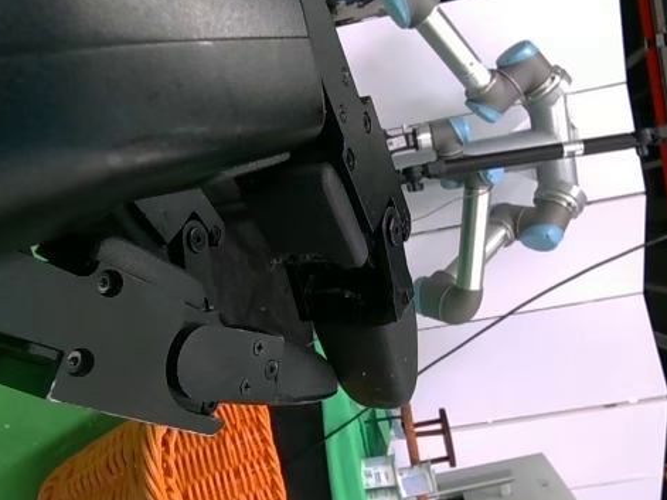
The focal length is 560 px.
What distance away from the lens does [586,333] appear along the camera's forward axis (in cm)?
212.7

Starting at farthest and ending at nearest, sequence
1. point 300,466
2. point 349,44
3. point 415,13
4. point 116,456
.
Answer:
point 349,44, point 415,13, point 300,466, point 116,456

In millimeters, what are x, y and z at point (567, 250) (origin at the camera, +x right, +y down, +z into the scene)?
(885, 1, 2091)

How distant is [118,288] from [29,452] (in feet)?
0.804

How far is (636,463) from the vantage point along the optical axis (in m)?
2.178

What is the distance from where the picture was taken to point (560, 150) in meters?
0.833

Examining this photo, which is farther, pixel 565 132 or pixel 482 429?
pixel 482 429

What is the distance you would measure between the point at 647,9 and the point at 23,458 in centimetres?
525.8

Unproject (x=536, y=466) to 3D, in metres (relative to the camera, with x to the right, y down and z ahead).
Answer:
(0.602, 0.643, 1.594)

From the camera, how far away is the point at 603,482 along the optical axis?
219.8 cm

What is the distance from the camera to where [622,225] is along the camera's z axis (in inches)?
80.22

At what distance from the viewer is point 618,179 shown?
6.550ft

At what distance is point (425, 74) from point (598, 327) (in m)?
1.173

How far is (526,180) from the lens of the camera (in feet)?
5.987

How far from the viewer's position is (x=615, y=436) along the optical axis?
7.044 ft

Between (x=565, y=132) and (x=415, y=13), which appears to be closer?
(x=415, y=13)

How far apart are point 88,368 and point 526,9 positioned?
7.576ft

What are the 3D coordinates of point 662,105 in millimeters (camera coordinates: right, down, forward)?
(2612, -1146, 4427)

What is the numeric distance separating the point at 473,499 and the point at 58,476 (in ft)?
4.712

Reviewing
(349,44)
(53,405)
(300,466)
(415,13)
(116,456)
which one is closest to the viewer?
(116,456)

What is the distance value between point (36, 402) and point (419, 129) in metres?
1.335

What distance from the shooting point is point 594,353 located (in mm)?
2124
